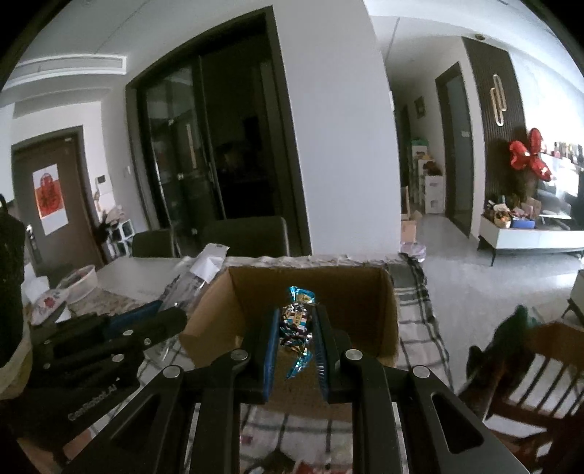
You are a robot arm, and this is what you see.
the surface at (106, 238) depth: 1.76 meters
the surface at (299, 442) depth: 0.20 meters
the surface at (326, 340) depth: 0.09 meters
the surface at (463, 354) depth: 0.90 meters
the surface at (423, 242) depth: 2.19 meters
